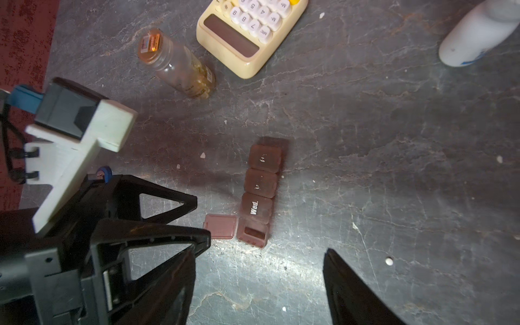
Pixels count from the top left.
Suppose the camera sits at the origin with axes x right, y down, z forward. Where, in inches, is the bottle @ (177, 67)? (-3.7, -4.0, 8.6)
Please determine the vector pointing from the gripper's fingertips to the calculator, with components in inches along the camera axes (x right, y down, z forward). (-0.7, -8.6, 6.3)
